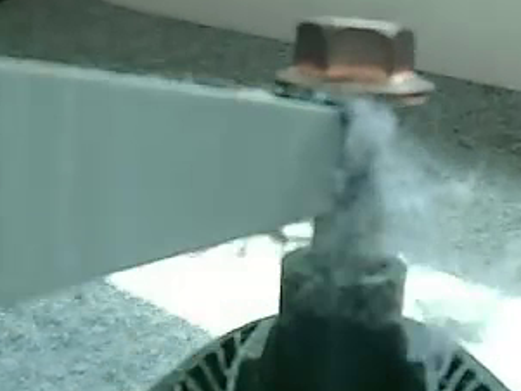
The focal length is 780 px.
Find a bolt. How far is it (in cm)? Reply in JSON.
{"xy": [352, 56], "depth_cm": 10.9}
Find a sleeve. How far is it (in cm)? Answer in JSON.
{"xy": [331, 300], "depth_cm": 10.9}
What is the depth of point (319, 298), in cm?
11.0
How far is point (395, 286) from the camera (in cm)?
11.3
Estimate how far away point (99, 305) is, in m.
0.332
